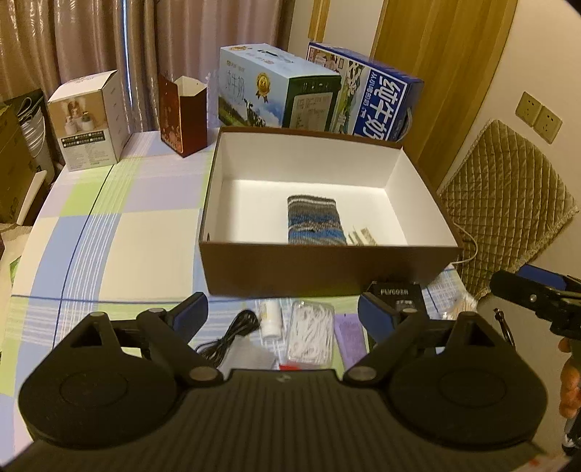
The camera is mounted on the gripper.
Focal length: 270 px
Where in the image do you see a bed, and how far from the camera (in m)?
Not in the image
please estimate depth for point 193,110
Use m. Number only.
0.476
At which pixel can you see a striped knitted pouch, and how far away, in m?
313,219, 0.434 m
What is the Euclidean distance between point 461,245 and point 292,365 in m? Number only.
0.271
